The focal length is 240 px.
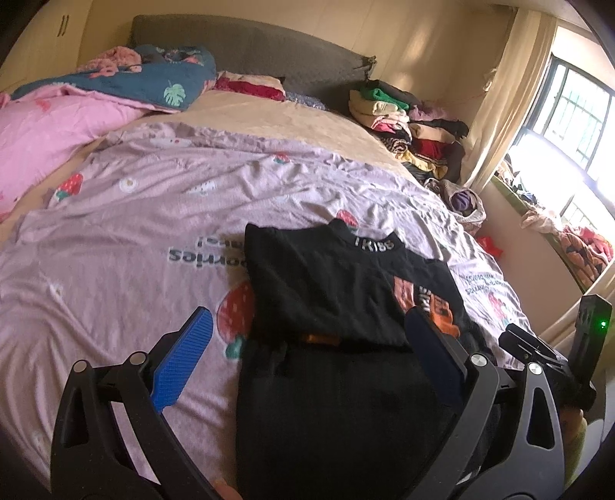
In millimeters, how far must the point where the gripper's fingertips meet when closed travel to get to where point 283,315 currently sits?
108

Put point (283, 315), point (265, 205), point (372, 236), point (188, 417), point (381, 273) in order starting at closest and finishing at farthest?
point (188, 417)
point (283, 315)
point (381, 273)
point (265, 205)
point (372, 236)

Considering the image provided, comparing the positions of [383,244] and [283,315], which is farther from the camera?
[383,244]

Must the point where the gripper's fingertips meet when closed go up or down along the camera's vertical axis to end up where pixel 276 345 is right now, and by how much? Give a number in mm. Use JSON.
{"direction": "down", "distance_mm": 64}

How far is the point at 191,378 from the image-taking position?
0.174m

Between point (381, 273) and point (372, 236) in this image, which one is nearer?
point (381, 273)

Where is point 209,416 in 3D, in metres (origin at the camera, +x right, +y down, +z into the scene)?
(-0.081, 0.142, 0.146)

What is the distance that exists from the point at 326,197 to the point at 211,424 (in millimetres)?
456

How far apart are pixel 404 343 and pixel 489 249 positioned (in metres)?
1.675

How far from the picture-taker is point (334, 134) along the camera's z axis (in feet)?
3.517

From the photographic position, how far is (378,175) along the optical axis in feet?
2.324

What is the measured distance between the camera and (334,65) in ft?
5.036

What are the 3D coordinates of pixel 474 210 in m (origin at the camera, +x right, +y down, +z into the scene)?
(1.212, -0.253, 1.397)

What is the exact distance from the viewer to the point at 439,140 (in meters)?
1.569

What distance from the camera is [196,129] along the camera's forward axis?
0.520 metres

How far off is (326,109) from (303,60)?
48.0 cm

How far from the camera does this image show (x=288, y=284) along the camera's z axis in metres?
0.274

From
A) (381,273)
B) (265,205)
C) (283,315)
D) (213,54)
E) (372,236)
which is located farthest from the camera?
(213,54)

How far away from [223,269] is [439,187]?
1.742 meters

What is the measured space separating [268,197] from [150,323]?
0.963 ft

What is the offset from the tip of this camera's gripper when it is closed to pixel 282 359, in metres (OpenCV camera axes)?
(-0.023, 0.075, 0.078)

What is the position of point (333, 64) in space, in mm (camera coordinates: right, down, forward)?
(214, -1485, 1528)

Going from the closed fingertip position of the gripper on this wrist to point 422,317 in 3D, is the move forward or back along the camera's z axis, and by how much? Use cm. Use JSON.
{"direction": "back", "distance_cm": 3.9}

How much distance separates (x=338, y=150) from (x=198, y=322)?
35.46 inches

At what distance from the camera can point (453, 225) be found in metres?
0.685

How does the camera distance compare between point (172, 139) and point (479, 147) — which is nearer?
point (172, 139)

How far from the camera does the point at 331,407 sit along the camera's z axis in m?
0.182
